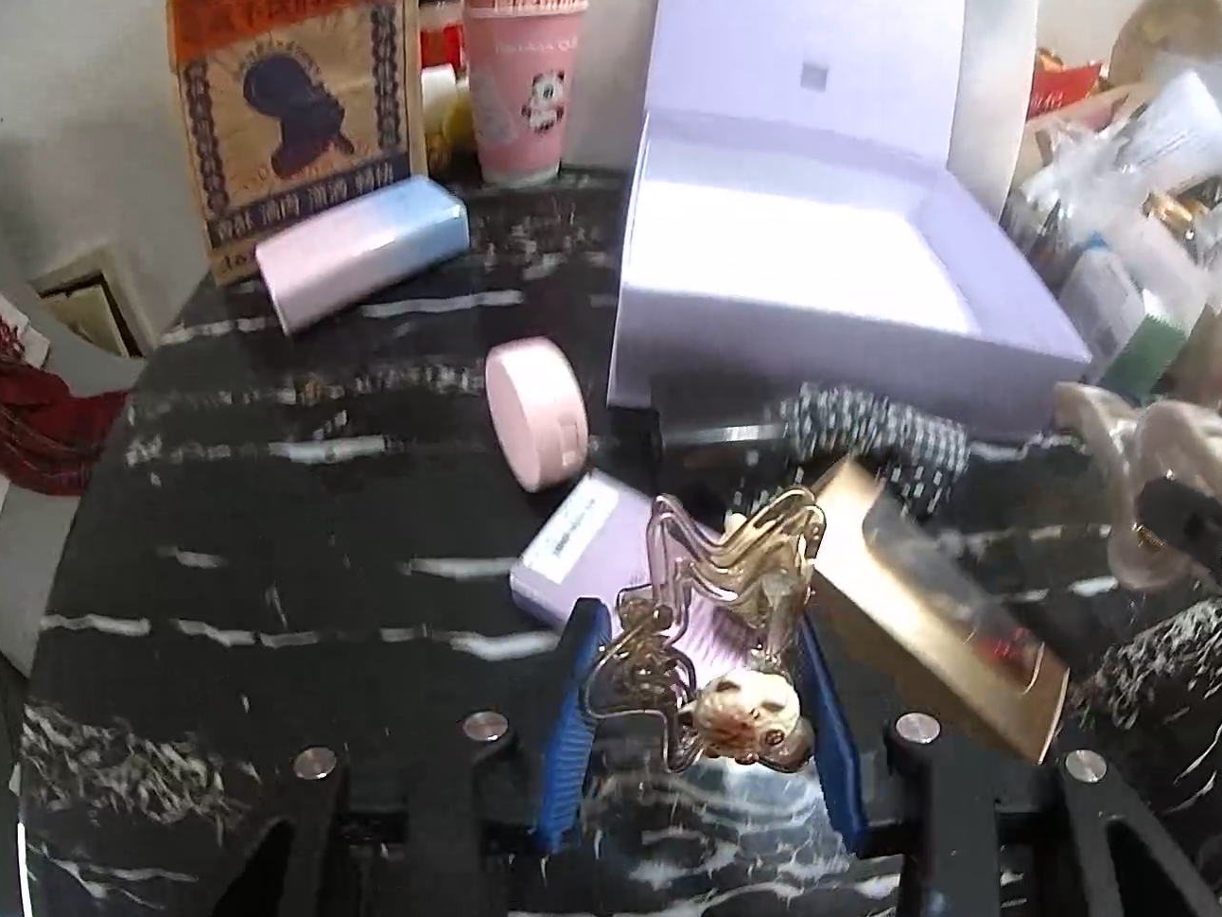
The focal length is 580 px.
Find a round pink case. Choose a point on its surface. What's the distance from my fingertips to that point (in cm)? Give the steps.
Where the fingertips would meet: pixel (694, 618), depth ≈ 13.1 cm
Round pink case: pixel (538, 424), depth ≈ 17.9 cm
Forward = object depth − fingertip depth = 17.9 − 13.1 = 4.8 cm
Right of the fingertips ≈ -4.9 cm
Down from the fingertips ≈ -4.8 cm
Straight-line distance = √(forward² + right² + down²) = √(4.8² + (-4.9)² + (-4.8)²) = 8.4 cm
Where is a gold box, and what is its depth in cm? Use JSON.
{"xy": [935, 642], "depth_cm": 14.1}
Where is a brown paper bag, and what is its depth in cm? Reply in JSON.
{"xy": [297, 64], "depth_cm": 20.6}
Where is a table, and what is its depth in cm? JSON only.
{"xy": [302, 661], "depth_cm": 15.6}
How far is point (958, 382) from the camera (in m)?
0.241
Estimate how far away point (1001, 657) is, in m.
0.141
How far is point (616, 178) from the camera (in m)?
0.391
